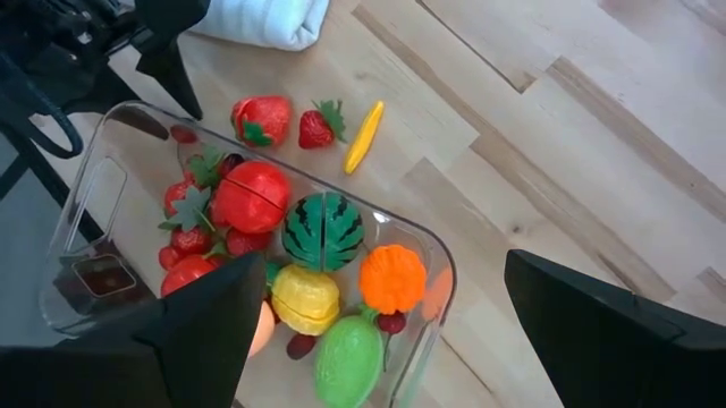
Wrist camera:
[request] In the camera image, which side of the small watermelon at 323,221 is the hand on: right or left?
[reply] right
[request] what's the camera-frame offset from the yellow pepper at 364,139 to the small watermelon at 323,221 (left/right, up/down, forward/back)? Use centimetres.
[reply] 2.9cm to the left / 6.6cm down / 5.0cm back
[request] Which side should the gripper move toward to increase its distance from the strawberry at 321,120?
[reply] right
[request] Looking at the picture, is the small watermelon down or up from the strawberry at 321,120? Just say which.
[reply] down
